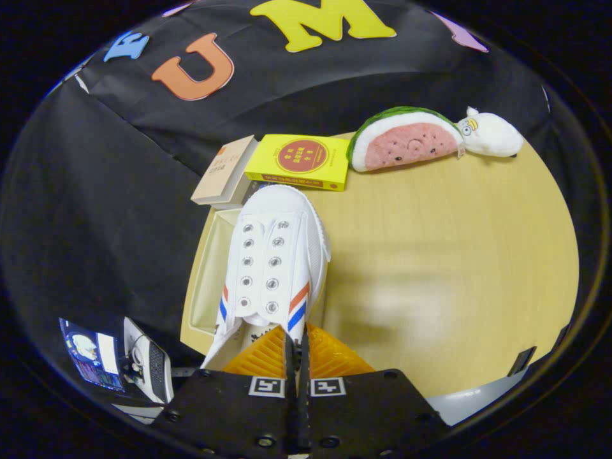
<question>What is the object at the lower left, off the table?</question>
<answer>an open laptop</answer>
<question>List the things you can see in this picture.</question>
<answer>shoe, boxes, watermelon plush, white plush toy, table, laptop, colourful letters, gripper</answer>
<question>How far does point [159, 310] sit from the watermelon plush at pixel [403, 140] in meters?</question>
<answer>1.270 meters</answer>
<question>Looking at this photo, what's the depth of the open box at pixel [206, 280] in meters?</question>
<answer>0.358 meters</answer>
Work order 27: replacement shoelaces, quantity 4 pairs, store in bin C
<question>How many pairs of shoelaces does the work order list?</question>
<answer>The work order lists 4 pairs of shoelaces.</answer>
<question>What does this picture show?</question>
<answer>A gripper is over a wooden table holding a white sneaker, some boxes and plush toys, with colourful letters on a black cloth behind.</answer>
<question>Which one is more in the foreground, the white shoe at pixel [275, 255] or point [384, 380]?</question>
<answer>Point [384, 380]</answer>
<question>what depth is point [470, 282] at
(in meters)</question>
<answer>0.274 meters</answer>
